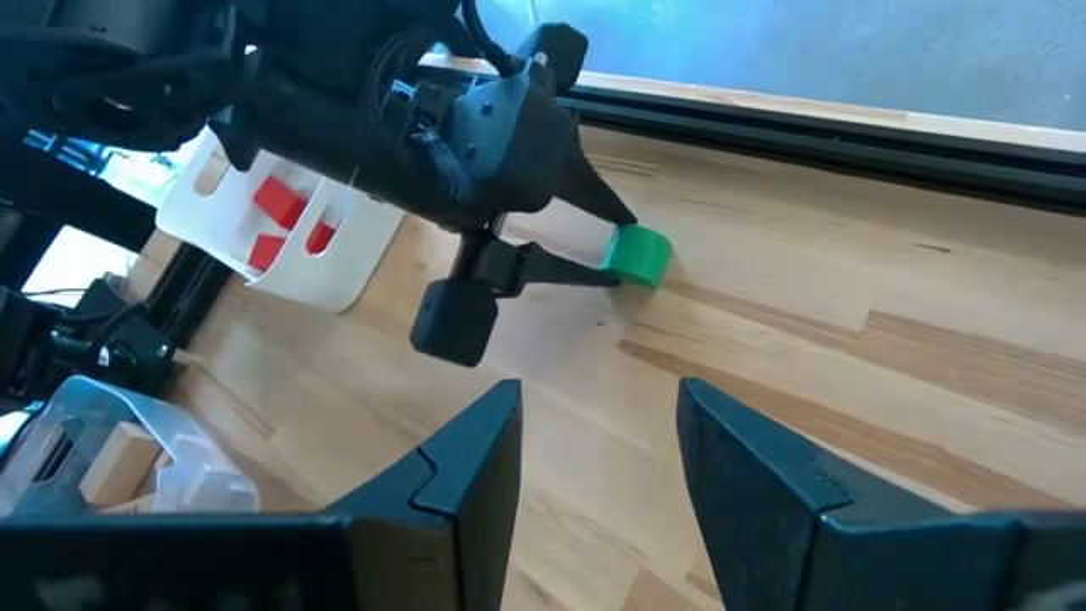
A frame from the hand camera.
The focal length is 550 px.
- If the small green round block at x=638, y=253 started tipping sideways toward the red block at x=280, y=202, which side of the small green round block at x=638, y=253, right or left as the camera sees it, would need a brace?
1: right 2: left
- 2
- An instruction says 'move ___ from the small green round block at x=638, y=253 to reach the red block at x=280, y=202' in the camera's view. Which word would make it wrong, left or right?
1: right 2: left
- 1
- Comparing closeness to the camera, which of these claims is a mistake: the red block at x=280, y=202 is nearer or the small green round block at x=638, y=253 is nearer?
1: the small green round block is nearer 2: the red block is nearer
- 2
